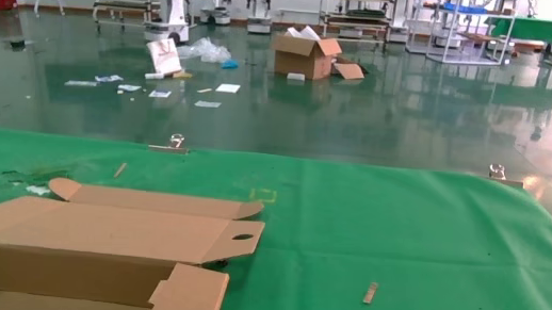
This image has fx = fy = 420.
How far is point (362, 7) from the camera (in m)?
5.577
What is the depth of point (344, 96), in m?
3.809
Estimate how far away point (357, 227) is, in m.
0.566
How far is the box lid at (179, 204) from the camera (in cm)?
59.0
